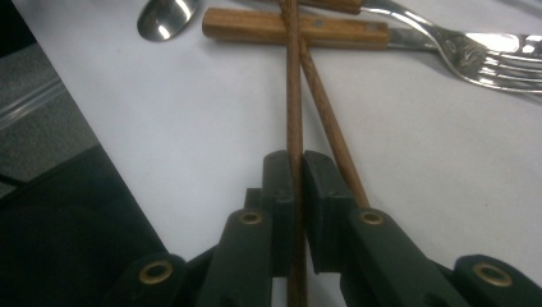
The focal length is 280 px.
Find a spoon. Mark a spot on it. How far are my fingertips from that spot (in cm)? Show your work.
Where the fingertips would meet: pixel (292, 169), depth ~ 11.2 cm
Spoon: pixel (162, 15), depth ~ 17.1 cm
Ahead = object depth - fingertip depth = 17.1 - 11.2 = 5.9 cm
Right of the fingertips ~ -7.5 cm
Down from the fingertips ~ -9.2 cm
Total distance = sqrt(ahead**2 + right**2 + down**2) = sqrt(5.9**2 + (-7.5)**2 + (-9.2)**2) = 13.3 cm
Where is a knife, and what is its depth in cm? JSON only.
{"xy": [256, 26], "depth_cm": 14.4}
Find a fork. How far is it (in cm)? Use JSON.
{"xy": [472, 54], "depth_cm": 13.7}
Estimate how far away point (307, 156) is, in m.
0.091
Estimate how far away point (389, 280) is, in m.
0.049
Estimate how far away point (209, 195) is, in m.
0.117
